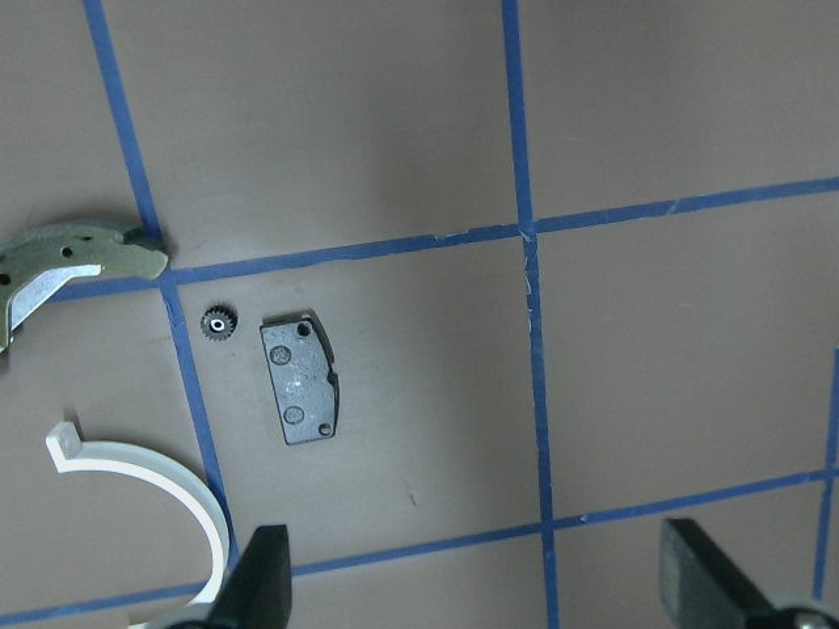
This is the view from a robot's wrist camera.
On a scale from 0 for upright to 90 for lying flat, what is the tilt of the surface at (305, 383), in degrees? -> 89
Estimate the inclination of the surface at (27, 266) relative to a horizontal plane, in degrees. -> 26
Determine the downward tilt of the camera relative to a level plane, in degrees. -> 73
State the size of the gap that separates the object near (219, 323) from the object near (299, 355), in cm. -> 1.6
